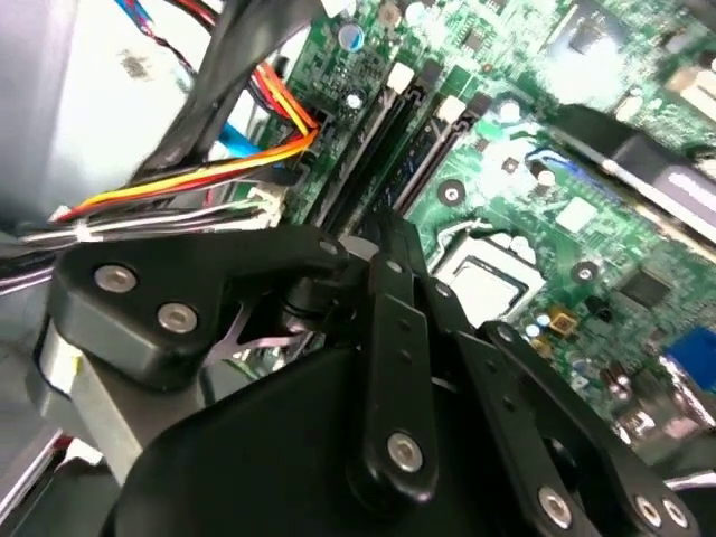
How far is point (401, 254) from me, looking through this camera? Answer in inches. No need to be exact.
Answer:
6 in
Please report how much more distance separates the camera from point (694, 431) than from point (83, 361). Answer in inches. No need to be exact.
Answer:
5 in
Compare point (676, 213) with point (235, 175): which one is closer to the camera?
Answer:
Point (676, 213)
